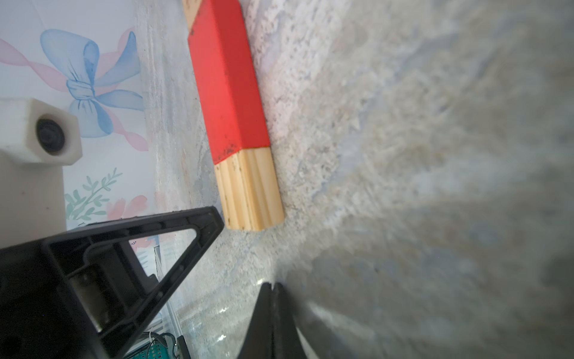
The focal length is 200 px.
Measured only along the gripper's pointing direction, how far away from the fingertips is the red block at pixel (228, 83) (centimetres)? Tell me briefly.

Approx. 2 cm.

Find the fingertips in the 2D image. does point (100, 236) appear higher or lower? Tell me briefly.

In the 2D image, point (100, 236) appears higher than the fingertips.

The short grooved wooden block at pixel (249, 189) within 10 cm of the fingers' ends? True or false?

True.

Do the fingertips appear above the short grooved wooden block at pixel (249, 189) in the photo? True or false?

False.

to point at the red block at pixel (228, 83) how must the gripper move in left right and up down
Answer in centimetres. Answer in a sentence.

Move 2 cm to the left and 8 cm up to align with the red block at pixel (228, 83).

